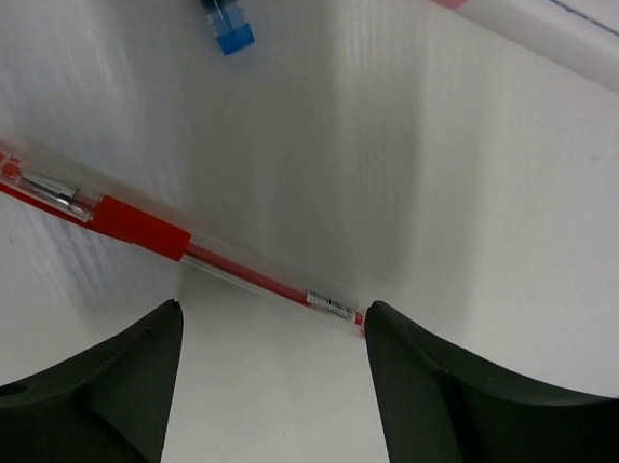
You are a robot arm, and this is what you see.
If the image were flipped only top to bottom, which side of the red pen near <90, 208> would the blue pen near <236, 22> be on, right or left?
right
Suppose the red pen near <90, 208> gets bumped leftward in the photo. Does that move it toward the centre?
no
